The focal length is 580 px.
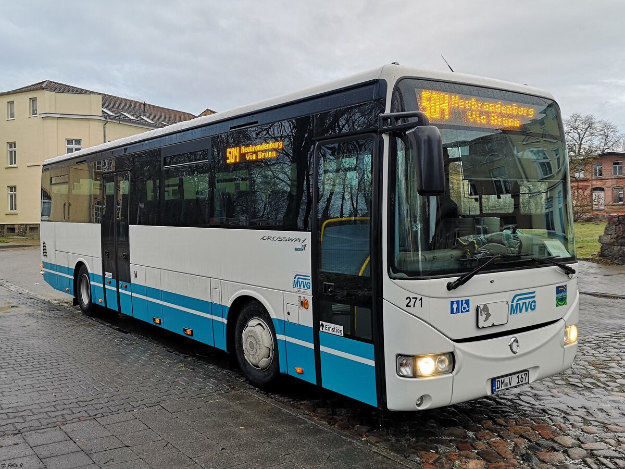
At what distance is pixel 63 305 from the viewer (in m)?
13.0

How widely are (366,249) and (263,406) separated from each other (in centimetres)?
211

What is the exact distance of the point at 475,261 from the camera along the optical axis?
477 cm

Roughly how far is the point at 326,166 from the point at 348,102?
622 millimetres

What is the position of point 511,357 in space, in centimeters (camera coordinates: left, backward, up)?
(-171, -496, -106)

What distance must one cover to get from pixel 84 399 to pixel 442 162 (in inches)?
174

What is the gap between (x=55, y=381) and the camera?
6.74 meters

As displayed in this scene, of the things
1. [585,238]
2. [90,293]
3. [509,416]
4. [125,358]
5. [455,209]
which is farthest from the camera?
[585,238]

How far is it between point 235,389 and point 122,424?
1.44 metres

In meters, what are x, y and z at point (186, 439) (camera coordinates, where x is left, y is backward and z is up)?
(1.08, -4.95, -1.75)

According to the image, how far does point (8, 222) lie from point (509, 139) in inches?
1812

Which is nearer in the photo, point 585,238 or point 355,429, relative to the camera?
point 355,429

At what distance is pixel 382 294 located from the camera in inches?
186

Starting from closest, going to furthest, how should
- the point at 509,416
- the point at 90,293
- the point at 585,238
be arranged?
the point at 509,416 → the point at 90,293 → the point at 585,238

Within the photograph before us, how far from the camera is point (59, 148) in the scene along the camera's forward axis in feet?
138

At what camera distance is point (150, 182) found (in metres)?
8.64

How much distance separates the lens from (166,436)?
16.4 feet

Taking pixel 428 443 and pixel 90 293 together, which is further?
pixel 90 293

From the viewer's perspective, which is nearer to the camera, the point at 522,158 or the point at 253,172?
the point at 522,158

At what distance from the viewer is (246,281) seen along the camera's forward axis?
6500 mm

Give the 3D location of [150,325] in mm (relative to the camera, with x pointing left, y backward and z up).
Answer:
(3005, -10703, -1683)

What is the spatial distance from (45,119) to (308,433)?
140ft

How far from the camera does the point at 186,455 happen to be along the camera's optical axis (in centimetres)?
460
